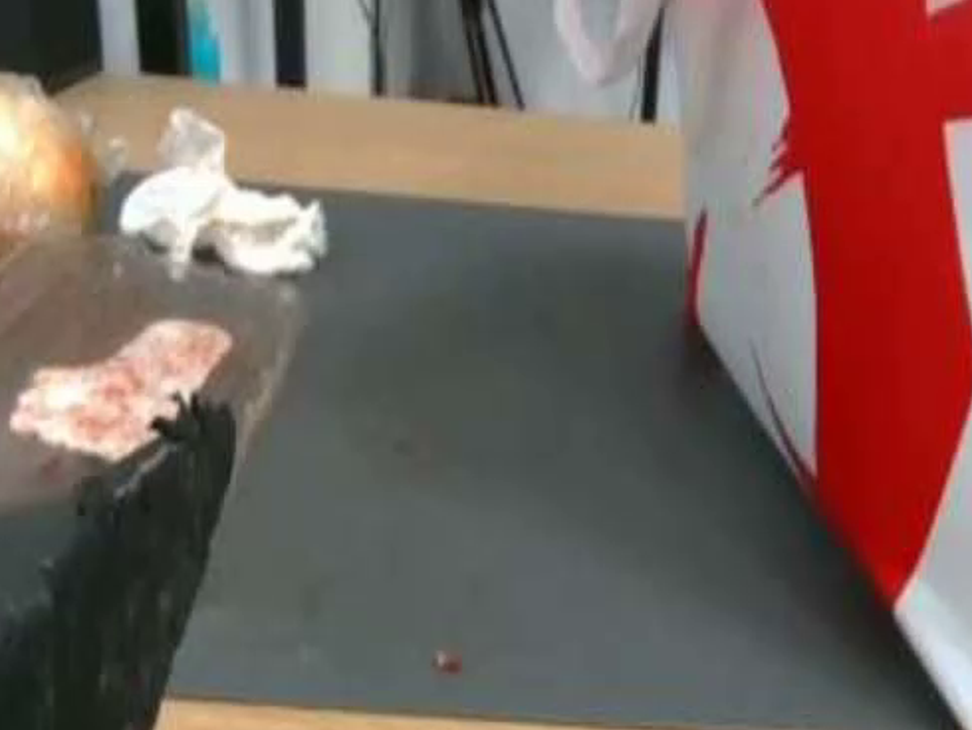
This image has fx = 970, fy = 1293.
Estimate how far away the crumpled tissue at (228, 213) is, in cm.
49.3
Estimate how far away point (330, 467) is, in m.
0.372
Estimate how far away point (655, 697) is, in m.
0.289
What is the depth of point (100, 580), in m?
0.096
